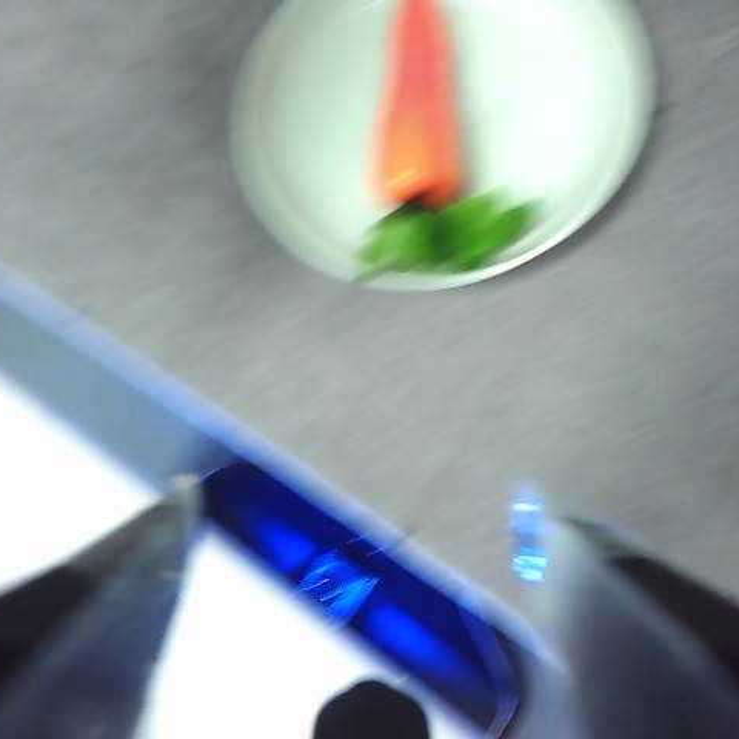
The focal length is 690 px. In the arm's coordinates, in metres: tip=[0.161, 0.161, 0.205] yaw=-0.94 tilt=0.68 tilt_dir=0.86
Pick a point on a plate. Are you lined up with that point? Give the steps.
Plate: at (548, 108)
Where the gripper would land if lowered vertically: (434, 544)
Error right in the image ≈ 0.063 m
Error up in the image ≈ 0.213 m
Image right, in the arm's axes = (cos(yaw), sin(yaw)) = (cos(-0.94), sin(-0.94)) = (0.590, -0.808)
Image up, in the arm's axes = (-sin(yaw), cos(yaw)) = (0.808, 0.590)
Move = error right × image right + error up × image up = 0.063 × (0.590, -0.808) + 0.213 × (0.808, 0.590) = (0.209, 0.075) m
New position = tip + move = (0.161, 0.161) + (0.209, 0.075) = (0.370, 0.236) m
Distance to move = √(0.209² + 0.075²) = 0.222 m
Lined up (within 0.02 m)? 0.222 ≥ 0.02, so no
